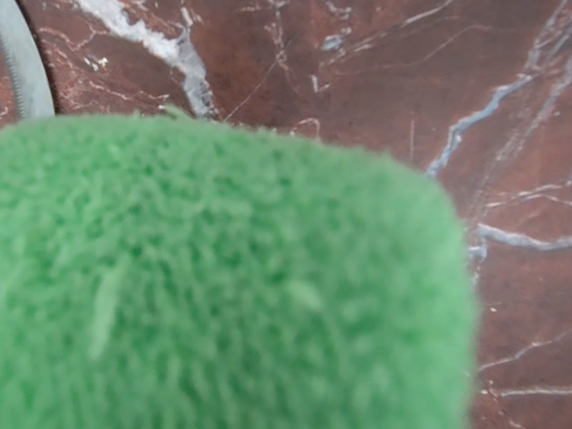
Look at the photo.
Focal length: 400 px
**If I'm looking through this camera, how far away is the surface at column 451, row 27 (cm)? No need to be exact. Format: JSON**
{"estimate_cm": 13}

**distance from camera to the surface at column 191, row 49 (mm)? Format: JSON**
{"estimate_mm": 123}

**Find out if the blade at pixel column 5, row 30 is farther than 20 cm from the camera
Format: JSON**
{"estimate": false}

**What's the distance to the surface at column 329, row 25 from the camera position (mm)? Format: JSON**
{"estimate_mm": 127}

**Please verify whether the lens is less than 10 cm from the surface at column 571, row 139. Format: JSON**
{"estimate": false}

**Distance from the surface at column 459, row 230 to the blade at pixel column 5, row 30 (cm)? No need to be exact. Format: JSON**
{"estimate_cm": 17}

